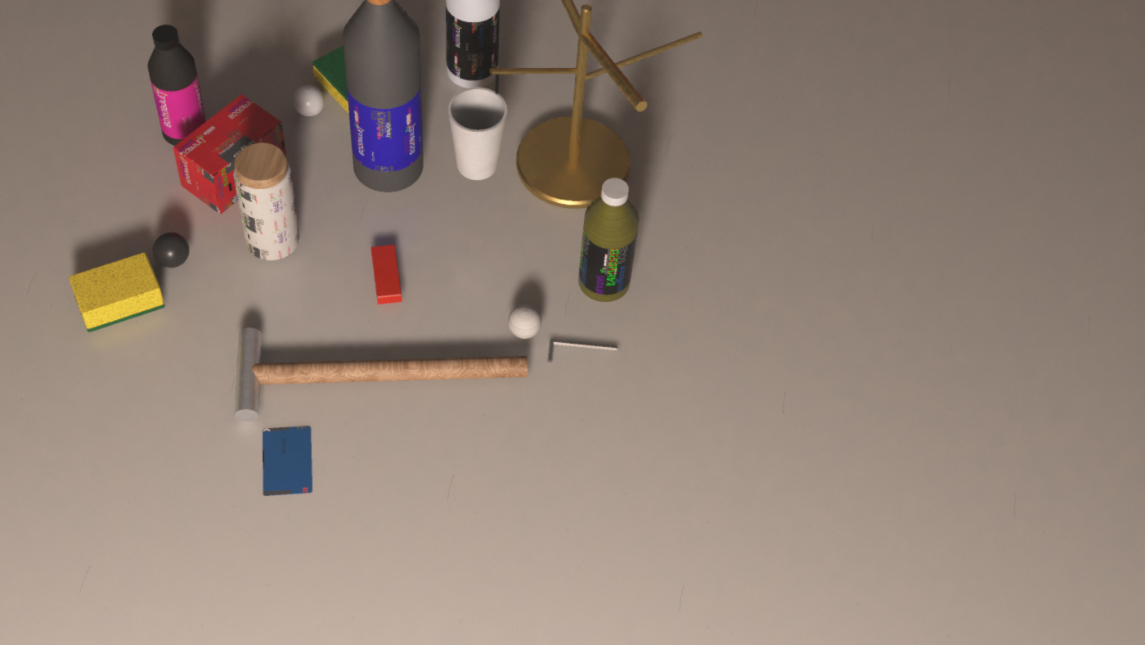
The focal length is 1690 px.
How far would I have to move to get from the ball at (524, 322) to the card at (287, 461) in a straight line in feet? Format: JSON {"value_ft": 1}
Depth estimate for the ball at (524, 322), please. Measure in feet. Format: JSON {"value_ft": 6}
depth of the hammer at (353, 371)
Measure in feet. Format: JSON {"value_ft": 6}
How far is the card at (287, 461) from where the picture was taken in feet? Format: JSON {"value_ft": 6}
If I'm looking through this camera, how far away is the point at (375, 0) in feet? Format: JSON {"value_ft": 6}
